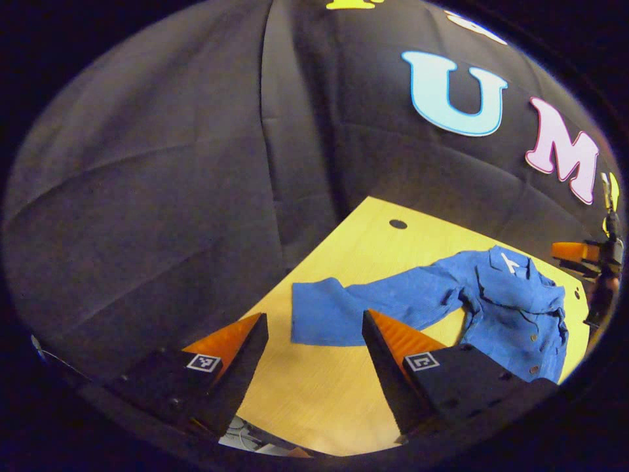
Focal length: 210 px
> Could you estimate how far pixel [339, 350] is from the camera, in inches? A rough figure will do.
That's 10in.
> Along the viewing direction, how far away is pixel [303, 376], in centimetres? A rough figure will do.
The depth is 22cm.
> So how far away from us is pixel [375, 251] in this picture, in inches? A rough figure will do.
Pixel [375, 251] sits about 19in away.
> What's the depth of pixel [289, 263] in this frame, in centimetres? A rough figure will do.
94cm from the camera.
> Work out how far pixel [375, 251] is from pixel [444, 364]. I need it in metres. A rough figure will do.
Around 0.42m, point to point.
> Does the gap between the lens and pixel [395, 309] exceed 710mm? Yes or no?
no
